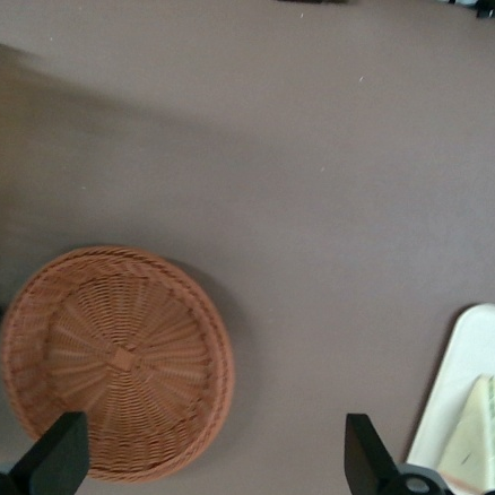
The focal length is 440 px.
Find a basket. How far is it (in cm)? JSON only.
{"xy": [112, 336], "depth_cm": 56.0}
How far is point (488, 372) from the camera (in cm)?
53.6
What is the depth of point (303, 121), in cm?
52.5
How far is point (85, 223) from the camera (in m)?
0.564
